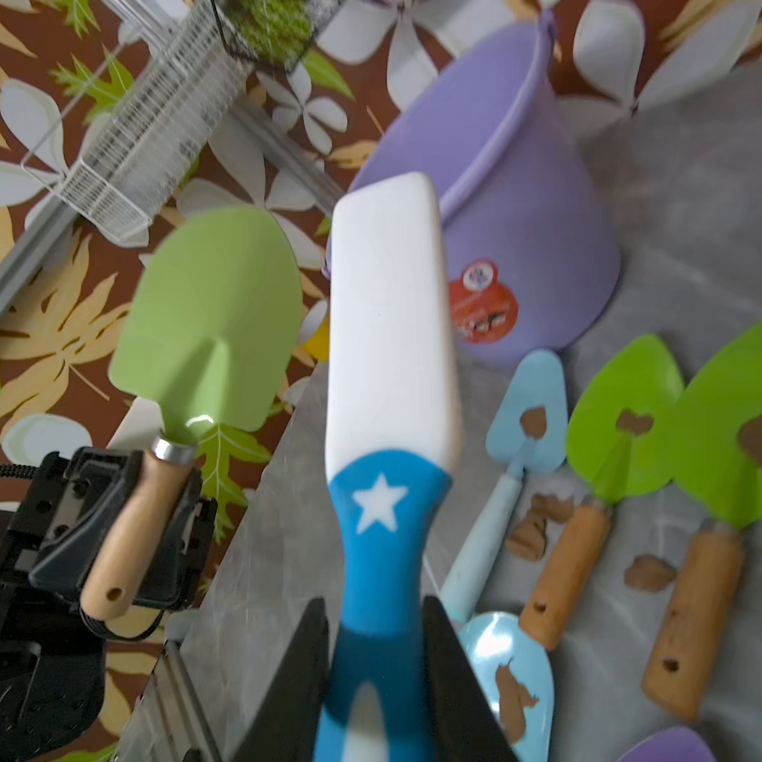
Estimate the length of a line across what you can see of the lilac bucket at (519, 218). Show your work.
True size ≈ 23.5 cm
Edge pixels: (436, 80), (601, 313)
Size in pixels = √((601 − 436)² + (313 − 80)²) = 286 px
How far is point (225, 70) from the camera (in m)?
0.528
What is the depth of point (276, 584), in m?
0.510
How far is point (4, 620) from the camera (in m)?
0.255
